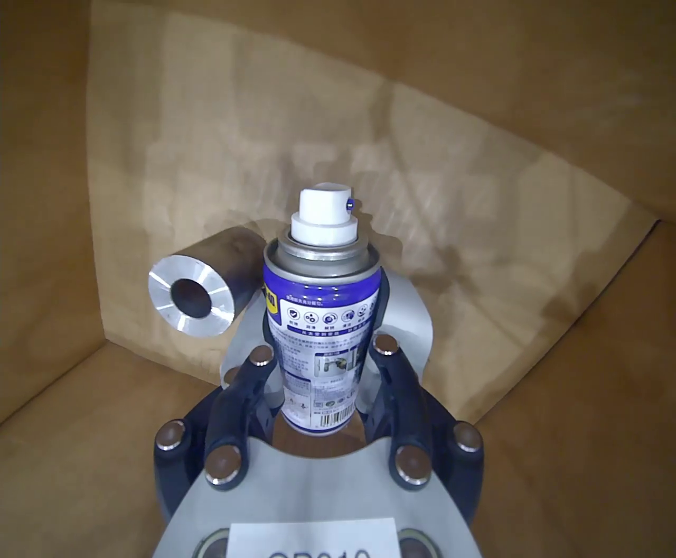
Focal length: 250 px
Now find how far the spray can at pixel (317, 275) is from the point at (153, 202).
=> ~15.0 cm
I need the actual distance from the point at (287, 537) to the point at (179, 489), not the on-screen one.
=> ~3.1 cm
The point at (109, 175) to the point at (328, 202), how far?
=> ~17.6 cm
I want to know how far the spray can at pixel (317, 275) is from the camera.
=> ~11.2 cm
